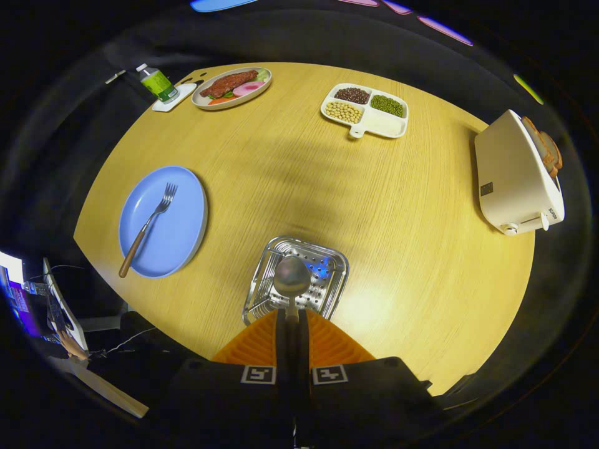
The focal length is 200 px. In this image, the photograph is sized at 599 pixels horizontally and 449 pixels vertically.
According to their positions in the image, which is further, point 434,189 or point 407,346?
point 434,189

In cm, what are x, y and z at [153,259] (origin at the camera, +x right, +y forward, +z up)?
(-25.1, 28.2, -6.6)

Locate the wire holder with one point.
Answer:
(264,280)

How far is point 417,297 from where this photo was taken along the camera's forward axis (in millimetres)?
239

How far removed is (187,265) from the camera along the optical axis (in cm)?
28.6

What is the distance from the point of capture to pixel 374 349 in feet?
0.751

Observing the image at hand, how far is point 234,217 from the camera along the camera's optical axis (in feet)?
0.965

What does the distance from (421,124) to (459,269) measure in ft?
1.023

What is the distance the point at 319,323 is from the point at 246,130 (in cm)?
36.5

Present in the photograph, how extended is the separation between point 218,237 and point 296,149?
20.0 cm

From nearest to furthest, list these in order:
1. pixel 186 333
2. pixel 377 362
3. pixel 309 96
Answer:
pixel 377 362 < pixel 186 333 < pixel 309 96

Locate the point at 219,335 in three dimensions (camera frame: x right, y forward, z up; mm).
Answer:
(-123, 256, -198)

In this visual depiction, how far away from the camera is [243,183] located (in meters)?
0.306

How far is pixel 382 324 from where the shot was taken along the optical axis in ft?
0.778

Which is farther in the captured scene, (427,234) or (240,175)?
(240,175)

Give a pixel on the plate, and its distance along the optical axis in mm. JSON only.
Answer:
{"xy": [183, 206], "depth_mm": 297}

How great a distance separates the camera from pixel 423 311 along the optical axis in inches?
9.18

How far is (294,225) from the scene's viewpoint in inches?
11.09

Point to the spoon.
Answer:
[291,277]

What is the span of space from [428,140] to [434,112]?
12.5cm
